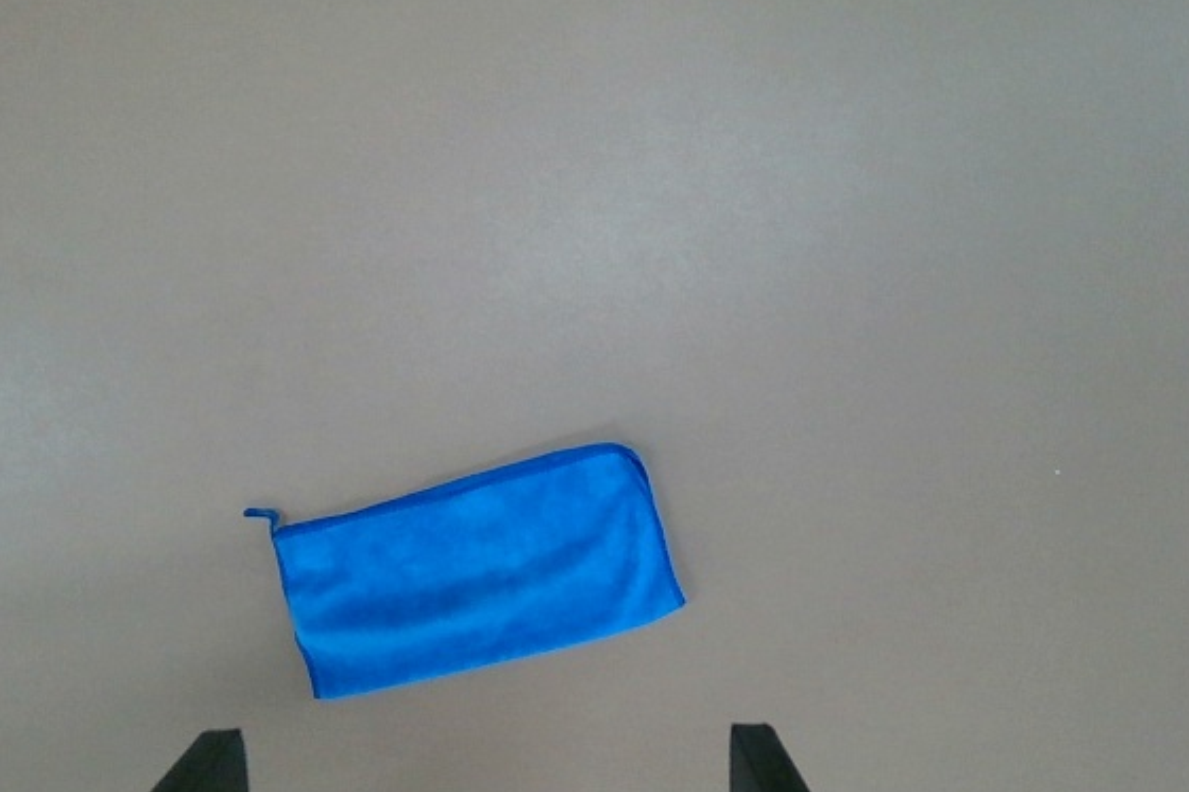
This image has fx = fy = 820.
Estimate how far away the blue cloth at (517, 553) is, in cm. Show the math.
Physical size: about 28.1 cm
Endpoints: (289, 605), (657, 522)
Size in the image = sqrt((657 - 289)^2 + (605 - 522)^2) = 377 px
Distance = focal length * physical size / size in the image = 820 * 28.1 / 377 = 61.1 cm
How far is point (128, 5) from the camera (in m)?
0.560
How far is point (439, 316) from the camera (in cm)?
58.7
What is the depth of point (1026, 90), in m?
0.561
